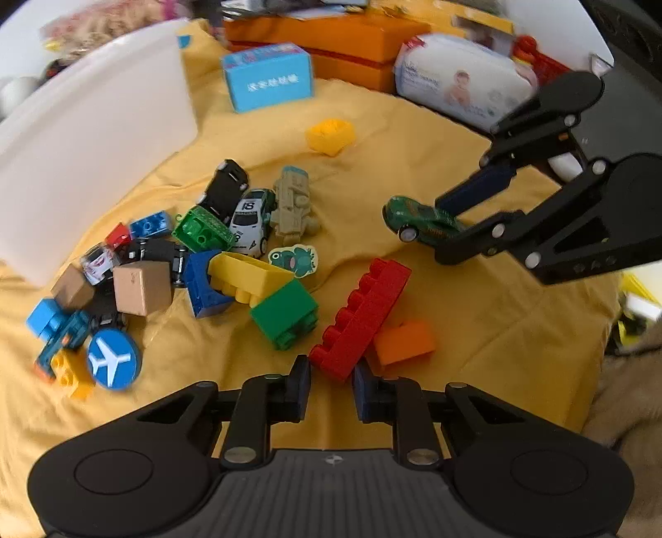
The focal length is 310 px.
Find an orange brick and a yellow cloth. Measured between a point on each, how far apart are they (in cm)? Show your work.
Orange brick: at (404, 342), depth ≈ 15.0 cm
Yellow cloth: at (455, 315), depth ≈ 16.9 cm
Gap across the image ≈ 3.8 cm
Depth gap = 16.9 - 15.0 = 1.9 cm
Straight-line distance = sqrt(gap across the image^2 + depth gap^2) = sqrt(3.8^2 + 1.9^2) = 4.2 cm
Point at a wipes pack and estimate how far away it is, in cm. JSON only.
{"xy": [459, 79], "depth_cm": 25.3}
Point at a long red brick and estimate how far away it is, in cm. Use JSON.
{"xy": [360, 319], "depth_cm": 13.9}
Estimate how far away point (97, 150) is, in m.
0.184
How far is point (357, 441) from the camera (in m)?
0.137
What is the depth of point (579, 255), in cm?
8.6
